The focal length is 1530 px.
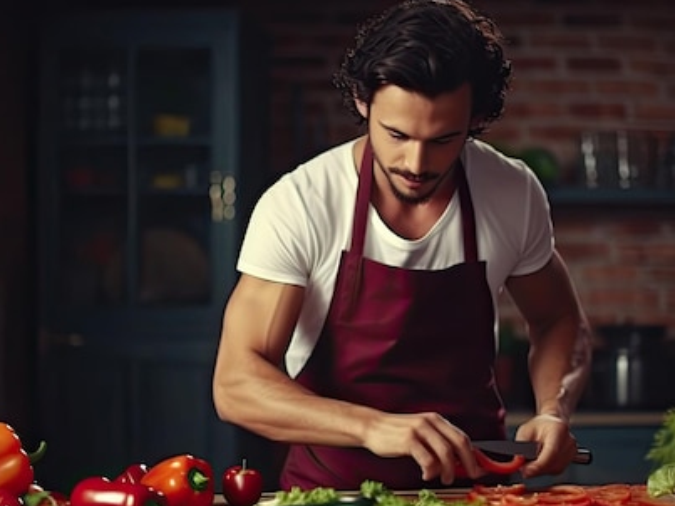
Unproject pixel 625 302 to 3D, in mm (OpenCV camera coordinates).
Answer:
(1028, 176, 5444)

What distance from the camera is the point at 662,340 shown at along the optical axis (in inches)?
207

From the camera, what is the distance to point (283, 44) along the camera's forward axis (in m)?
5.47

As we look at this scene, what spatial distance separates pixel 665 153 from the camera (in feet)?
17.4

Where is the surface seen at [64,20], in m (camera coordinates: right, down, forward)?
(-0.91, -0.77, 5.15)

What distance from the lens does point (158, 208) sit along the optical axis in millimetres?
5247

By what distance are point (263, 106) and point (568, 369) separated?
7.97ft

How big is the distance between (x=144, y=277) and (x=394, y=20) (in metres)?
2.40

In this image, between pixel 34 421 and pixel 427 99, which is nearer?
pixel 427 99

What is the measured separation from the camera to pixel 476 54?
298 centimetres

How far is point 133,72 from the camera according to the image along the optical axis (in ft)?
17.0

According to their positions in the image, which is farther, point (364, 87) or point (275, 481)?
point (275, 481)

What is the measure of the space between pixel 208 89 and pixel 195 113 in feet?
0.30

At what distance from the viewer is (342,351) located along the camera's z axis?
10.1ft

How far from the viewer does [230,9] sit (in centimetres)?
520

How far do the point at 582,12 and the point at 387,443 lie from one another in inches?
127

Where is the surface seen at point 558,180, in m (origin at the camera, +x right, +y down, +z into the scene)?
(0.78, -0.26, 5.41)

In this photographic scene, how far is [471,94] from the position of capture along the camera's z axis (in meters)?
2.95

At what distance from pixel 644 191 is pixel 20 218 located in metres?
2.12

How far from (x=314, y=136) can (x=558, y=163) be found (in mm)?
873

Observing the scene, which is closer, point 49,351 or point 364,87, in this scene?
point 364,87
